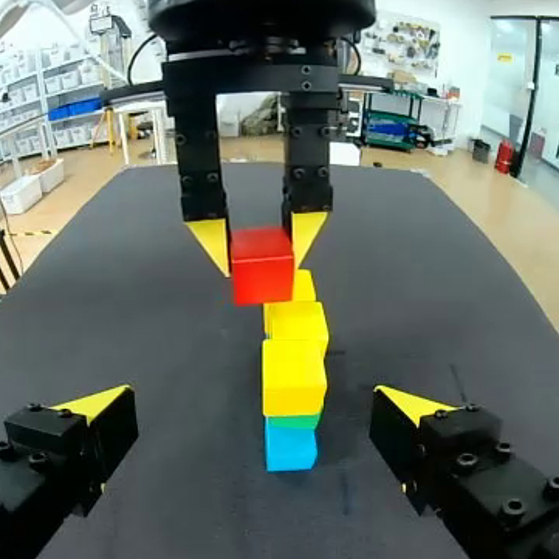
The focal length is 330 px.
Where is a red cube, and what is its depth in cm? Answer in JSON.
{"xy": [260, 250], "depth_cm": 16.7}
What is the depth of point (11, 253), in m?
1.81
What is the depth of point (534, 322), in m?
0.28
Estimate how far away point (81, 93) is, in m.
3.53
